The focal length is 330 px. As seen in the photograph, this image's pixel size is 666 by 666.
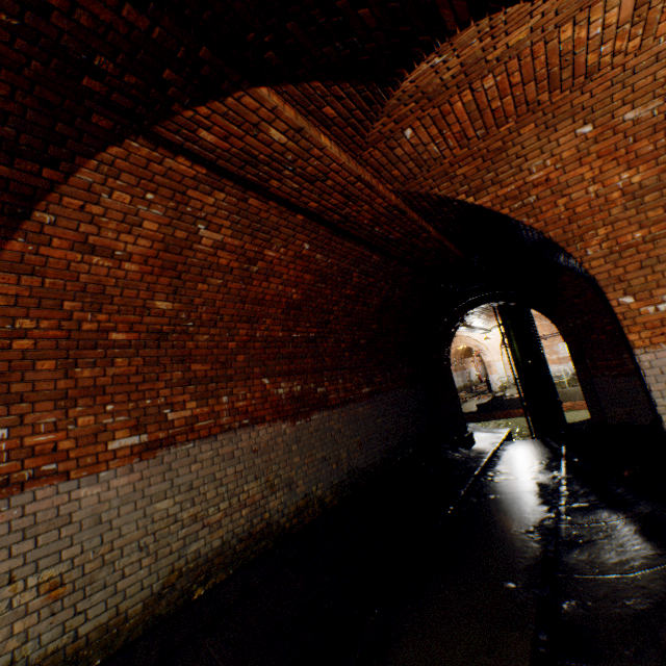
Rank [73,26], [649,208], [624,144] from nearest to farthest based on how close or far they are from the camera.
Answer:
[73,26], [624,144], [649,208]

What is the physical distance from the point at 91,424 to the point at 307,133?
11.1 ft

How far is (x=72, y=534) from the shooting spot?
2969 millimetres

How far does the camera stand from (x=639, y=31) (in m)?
2.65

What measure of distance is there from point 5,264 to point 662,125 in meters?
6.17

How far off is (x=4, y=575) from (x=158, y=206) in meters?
3.28

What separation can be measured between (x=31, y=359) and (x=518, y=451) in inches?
417

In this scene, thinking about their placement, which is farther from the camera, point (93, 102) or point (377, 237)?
point (377, 237)

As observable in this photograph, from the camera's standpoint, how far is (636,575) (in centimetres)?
331

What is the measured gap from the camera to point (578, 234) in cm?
421

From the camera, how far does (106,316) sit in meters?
3.36

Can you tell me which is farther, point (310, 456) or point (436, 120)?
point (310, 456)

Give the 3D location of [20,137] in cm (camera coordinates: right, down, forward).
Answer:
(-215, -134, 229)

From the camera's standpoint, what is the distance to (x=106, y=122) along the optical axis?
2445mm

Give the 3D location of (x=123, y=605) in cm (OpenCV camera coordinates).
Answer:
(-197, 256, 313)

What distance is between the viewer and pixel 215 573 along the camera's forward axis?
388 cm

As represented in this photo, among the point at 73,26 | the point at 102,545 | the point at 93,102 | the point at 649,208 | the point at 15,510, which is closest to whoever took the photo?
the point at 73,26

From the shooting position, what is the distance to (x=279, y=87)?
8.15 ft

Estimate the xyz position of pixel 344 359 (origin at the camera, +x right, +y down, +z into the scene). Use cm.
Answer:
(25, 56, 704)

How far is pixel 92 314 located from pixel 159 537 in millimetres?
2409

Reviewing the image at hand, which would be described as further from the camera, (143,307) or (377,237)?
(377,237)

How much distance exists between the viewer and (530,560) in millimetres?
4281

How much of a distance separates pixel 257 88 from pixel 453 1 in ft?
4.57
